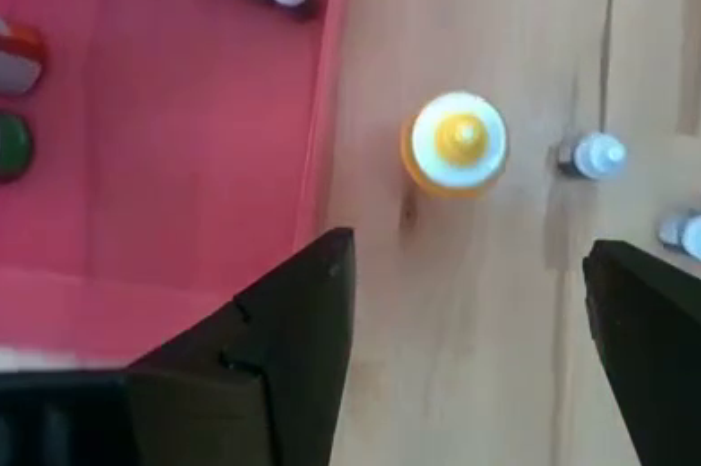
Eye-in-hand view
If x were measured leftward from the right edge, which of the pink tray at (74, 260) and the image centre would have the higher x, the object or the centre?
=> the object
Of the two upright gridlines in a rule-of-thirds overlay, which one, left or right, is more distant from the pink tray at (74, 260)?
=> right
